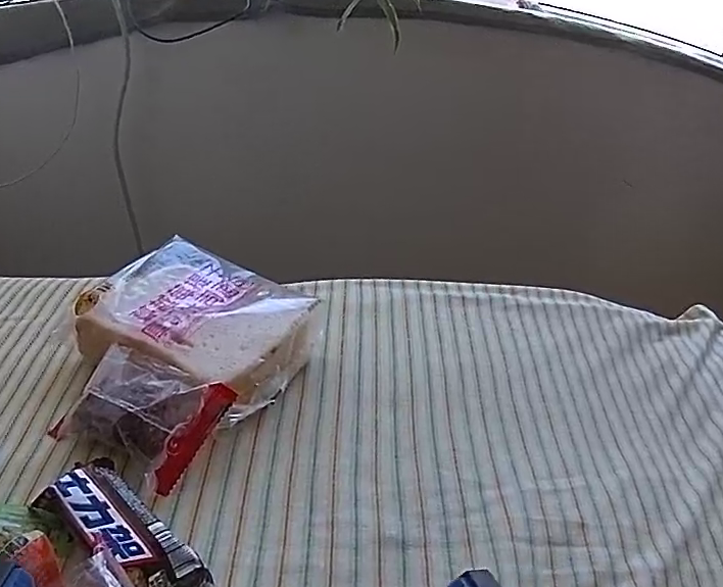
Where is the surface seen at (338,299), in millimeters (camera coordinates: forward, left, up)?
(404, 15, -4)

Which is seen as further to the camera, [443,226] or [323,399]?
[443,226]

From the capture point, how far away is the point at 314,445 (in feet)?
0.936

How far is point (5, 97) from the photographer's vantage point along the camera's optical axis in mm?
662

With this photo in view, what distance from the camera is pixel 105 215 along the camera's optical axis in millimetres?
737

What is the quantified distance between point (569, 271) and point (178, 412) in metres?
0.666

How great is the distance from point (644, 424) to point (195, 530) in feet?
0.806

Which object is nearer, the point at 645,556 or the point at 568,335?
the point at 645,556

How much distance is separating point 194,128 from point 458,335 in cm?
45.9

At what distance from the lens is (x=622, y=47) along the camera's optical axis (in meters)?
0.684

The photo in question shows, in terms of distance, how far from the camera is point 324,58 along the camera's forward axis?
2.218 ft

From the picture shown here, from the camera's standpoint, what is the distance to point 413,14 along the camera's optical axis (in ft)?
2.168

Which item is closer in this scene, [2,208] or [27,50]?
[27,50]

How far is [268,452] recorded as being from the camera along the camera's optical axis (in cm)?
27.8

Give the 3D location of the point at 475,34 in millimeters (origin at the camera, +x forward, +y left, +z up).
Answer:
(675, -140, 299)

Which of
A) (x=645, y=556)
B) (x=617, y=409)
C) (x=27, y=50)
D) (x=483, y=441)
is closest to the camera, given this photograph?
(x=645, y=556)

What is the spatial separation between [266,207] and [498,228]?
0.941 ft

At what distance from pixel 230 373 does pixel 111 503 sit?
0.280 ft

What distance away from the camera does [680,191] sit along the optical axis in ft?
2.520

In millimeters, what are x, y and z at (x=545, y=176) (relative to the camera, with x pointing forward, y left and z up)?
(753, -231, 150)

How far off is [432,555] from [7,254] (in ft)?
2.437

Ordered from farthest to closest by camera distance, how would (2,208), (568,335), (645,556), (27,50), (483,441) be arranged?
(2,208)
(27,50)
(568,335)
(483,441)
(645,556)

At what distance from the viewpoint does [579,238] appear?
0.792m
